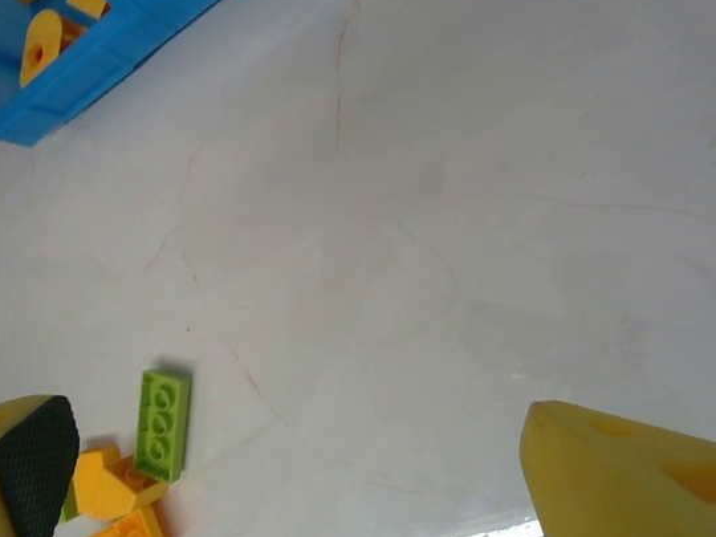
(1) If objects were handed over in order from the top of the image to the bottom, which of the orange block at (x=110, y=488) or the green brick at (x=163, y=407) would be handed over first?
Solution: the green brick
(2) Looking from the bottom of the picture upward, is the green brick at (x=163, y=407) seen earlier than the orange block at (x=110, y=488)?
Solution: no
